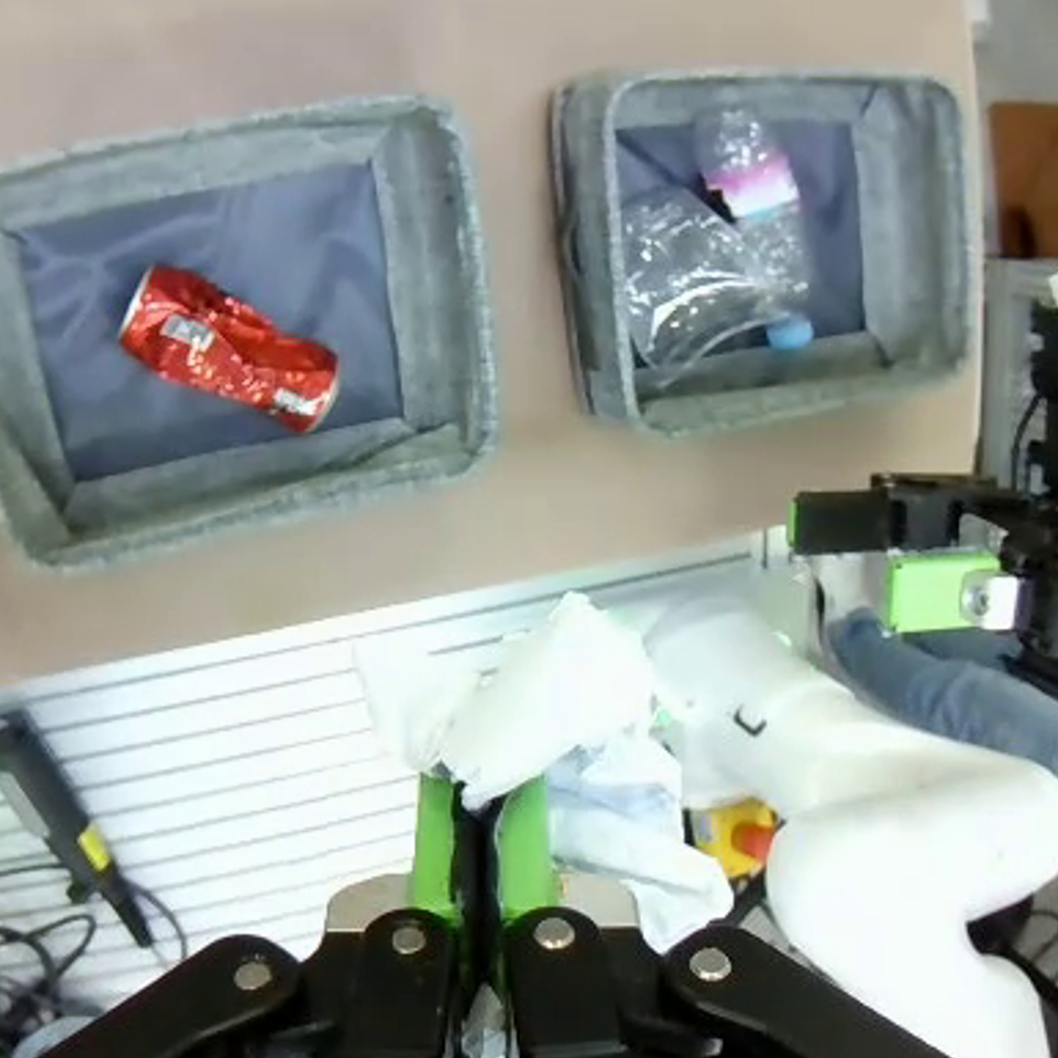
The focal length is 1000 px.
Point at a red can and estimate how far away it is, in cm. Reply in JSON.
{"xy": [190, 333], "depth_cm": 52.9}
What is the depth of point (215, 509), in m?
0.563
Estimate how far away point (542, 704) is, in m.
0.131
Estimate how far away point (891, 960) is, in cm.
53.7
